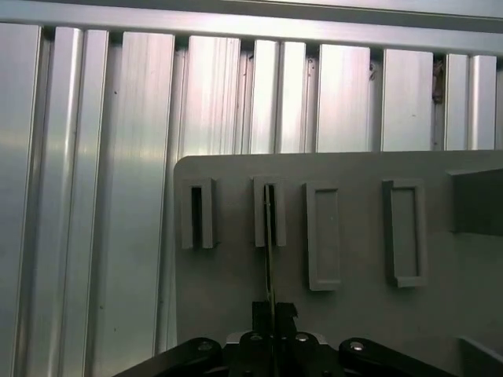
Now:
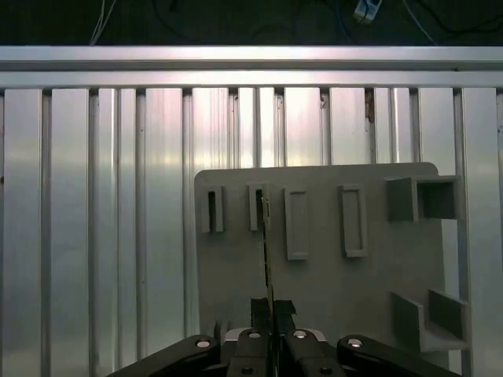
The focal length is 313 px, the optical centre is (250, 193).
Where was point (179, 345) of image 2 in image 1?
on the gripper
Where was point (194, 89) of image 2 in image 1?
[192, 38]
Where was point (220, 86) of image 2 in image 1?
[229, 36]
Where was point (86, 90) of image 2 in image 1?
[37, 28]
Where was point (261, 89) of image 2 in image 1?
[287, 45]
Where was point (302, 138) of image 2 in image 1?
[342, 119]
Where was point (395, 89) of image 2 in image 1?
[477, 58]
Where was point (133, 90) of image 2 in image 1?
[105, 33]
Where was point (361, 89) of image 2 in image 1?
[429, 54]
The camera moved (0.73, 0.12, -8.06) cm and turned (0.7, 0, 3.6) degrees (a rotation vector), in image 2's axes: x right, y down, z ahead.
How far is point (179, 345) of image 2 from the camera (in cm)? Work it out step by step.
In image 1: it moves with the camera, so can't triangulate
Depth by eye ~ 10.7 cm
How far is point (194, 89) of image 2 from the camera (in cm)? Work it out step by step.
In image 1: (192, 38)
Lens distortion: small
With the camera's turn undone = (192, 38) rotated by (-0.7, 0, -3.6) degrees = (183, 47)
Disparity in y = 47 - 89 = -42 px
Pixels from centre = 47 - 193 = -146 px
Depth = (focal length * move down - pixels from centre * move ahead) / disparity = (313 * 0.12 - (-146) * (-8.06)) / (-42) = (37.56 - 1176.76) / (-42) = -1139.2 / (-42) = 27.1 cm
